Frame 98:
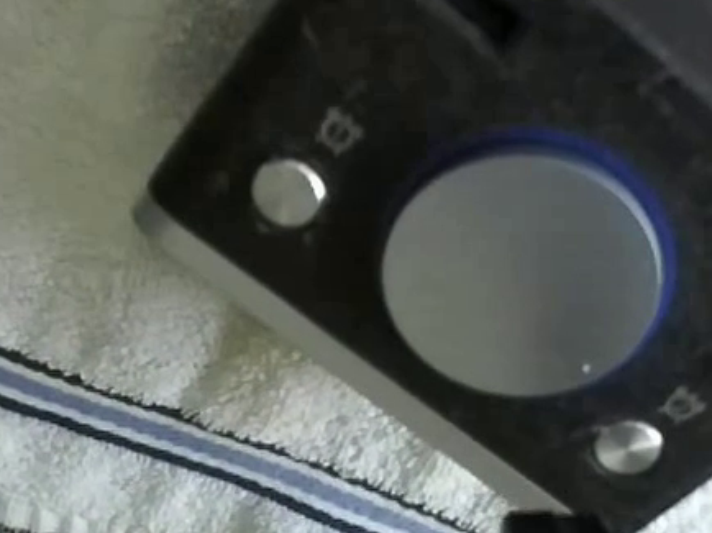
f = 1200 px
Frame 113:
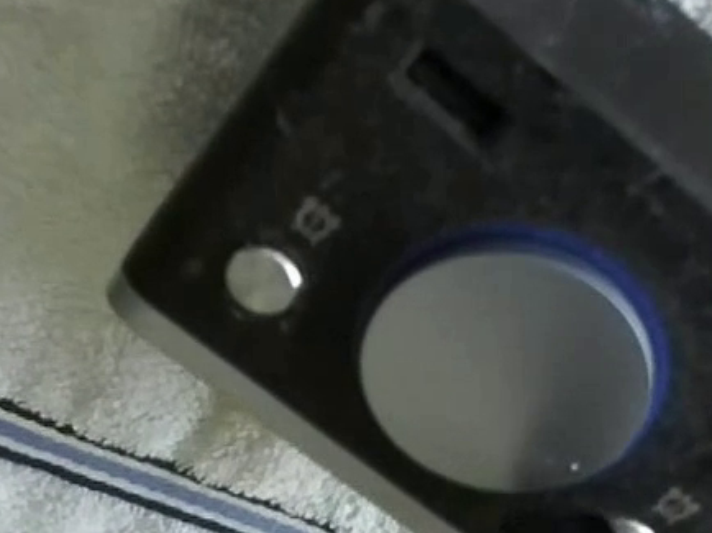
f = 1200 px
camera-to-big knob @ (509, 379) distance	16 cm
